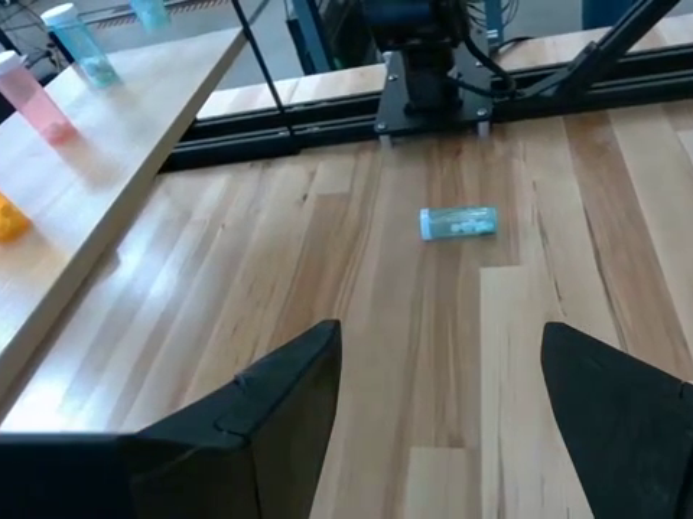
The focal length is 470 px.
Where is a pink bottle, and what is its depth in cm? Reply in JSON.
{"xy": [3, 69], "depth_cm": 34.1}
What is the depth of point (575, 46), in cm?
55.7
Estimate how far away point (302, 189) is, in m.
0.503
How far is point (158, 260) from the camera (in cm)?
47.4
